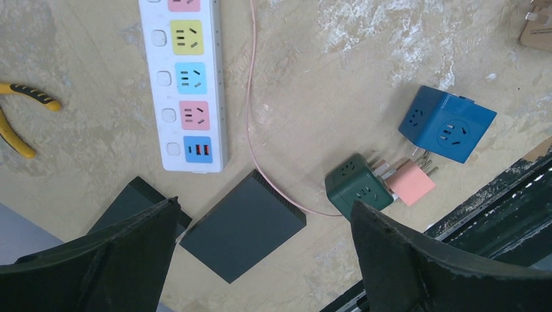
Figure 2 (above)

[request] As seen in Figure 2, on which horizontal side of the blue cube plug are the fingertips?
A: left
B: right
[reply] A
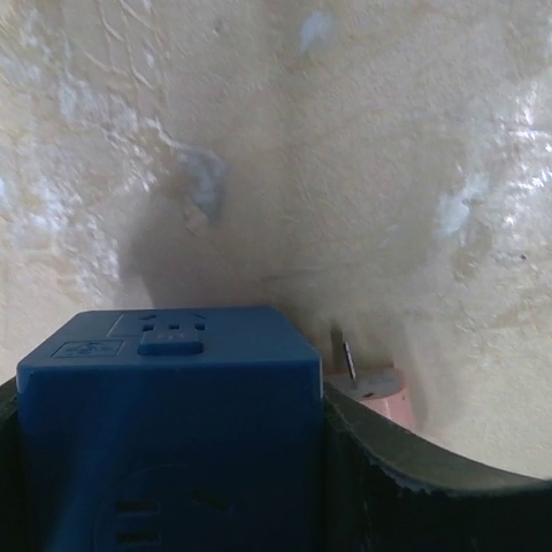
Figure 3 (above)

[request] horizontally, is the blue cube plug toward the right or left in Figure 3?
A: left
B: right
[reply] A
